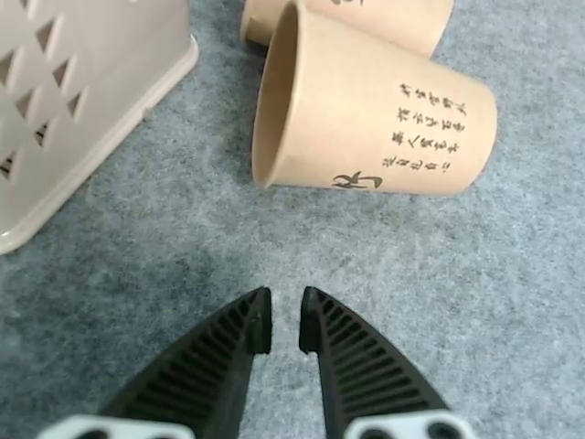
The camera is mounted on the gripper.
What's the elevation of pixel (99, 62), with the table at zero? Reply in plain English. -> Its height is 4.1 centimeters.
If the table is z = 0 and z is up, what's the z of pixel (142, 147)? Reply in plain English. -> Its height is 0.0 centimeters.
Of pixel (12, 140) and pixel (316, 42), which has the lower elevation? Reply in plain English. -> It's pixel (12, 140).
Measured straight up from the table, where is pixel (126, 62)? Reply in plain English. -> It's 3.0 centimeters up.
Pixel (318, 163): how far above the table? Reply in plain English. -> It's 4.3 centimeters up.
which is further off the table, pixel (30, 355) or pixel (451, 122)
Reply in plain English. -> It's pixel (451, 122).
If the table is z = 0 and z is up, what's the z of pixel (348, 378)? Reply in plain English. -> It's 7.3 centimeters up.
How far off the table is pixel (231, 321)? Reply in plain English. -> Its height is 5.2 centimeters.
